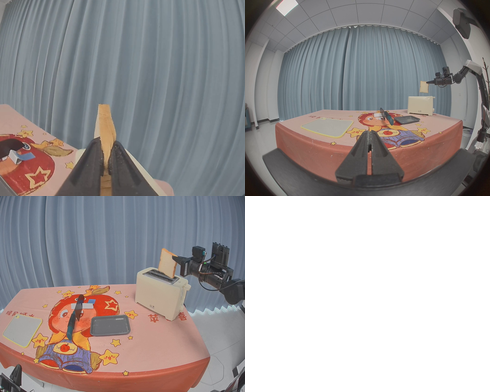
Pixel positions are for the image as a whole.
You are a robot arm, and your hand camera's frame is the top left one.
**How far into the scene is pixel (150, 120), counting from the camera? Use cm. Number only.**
89.7

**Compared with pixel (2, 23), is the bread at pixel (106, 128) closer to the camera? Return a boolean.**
true

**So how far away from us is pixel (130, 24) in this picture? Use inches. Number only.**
34.7

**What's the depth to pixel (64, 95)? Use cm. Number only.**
113.5

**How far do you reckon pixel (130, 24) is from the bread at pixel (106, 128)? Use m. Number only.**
1.004

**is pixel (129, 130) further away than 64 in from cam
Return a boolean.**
false

